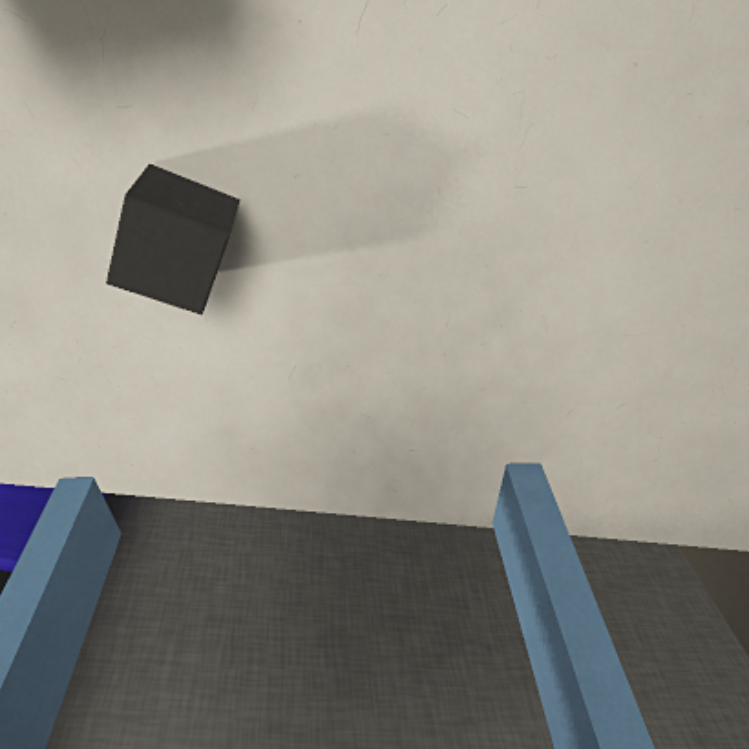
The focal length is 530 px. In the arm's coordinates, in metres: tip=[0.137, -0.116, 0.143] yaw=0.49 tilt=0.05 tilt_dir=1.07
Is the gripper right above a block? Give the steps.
Block: pixel (170, 238)
Where the gripper would land: (305, 213)
Error right in the image ≈ -0.049 m
Error up in the image ≈ 0.009 m, ignoring height (the point only appears below the landing spot because of the viewpoint)
Image right, in the arm's axes = (cos(yaw), sin(yaw)) = (cos(0.49), sin(0.49)) = (0.882, 0.471)
Image up, in the arm's axes = (-sin(yaw), cos(yaw)) = (-0.471, 0.882)
Move = error right · image right + error up · image up = -0.049 · (0.882, 0.471) + 0.009 · (-0.471, 0.882) = (-0.047, -0.015) m
New position = tip + move = (0.137, -0.116) + (-0.047, -0.015) = (0.090, -0.131) m
Length of the move = √((-0.047)² + (-0.015)²) = 0.049 m
Lined up (within 0.02 m)? 0.049 ≥ 0.02, so no
